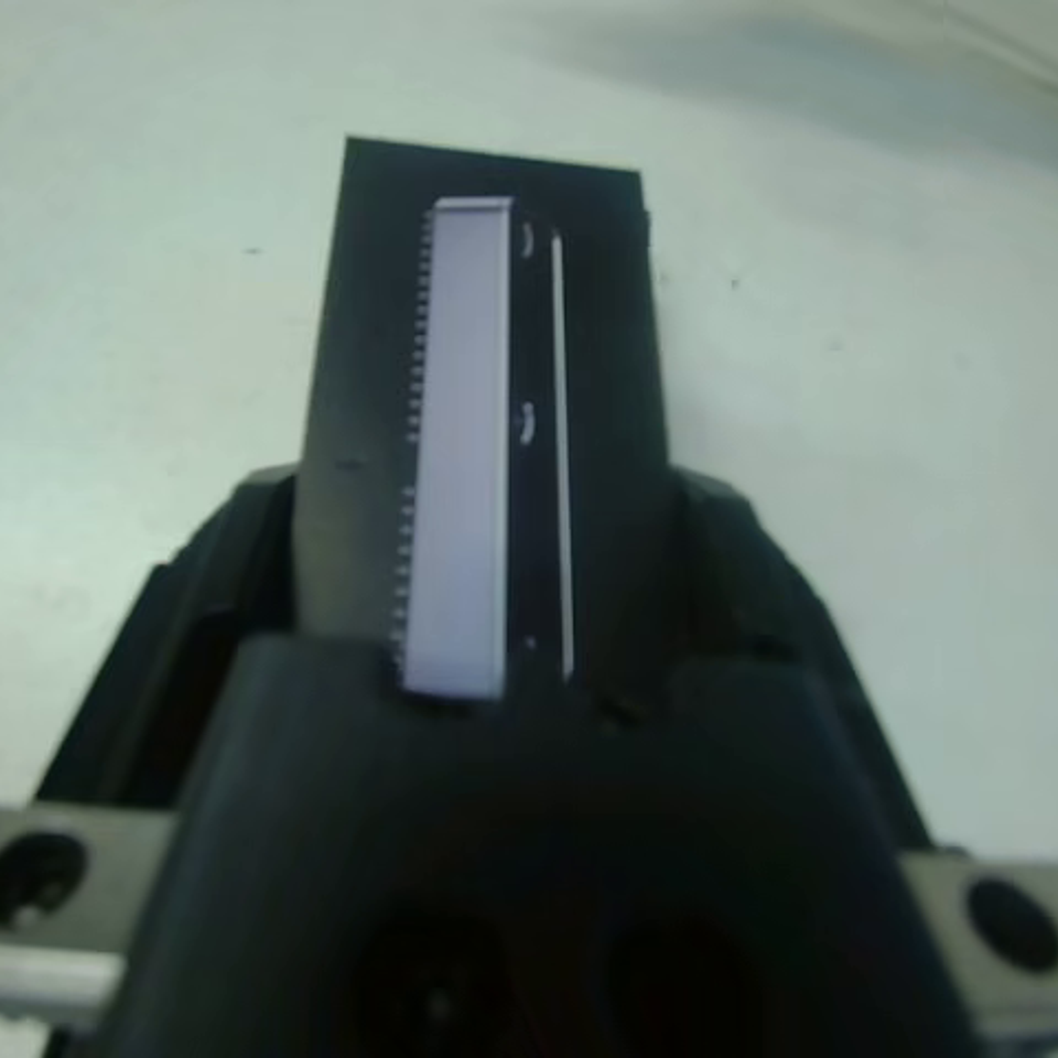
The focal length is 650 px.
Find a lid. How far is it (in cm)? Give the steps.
Pixel: (490, 428)
Edges: (309, 415), (663, 442)
Apparent size = sqrt((663 - 309)^2 + (442 - 415)^2) = 355 px
Physical size: about 5.5 cm
Distance from the camera = focal length * physical size / apparent size = 650 * 5.5 / 355 = 10.1 cm
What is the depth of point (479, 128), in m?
0.18
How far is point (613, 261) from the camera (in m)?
0.12
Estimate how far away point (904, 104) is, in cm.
21.5
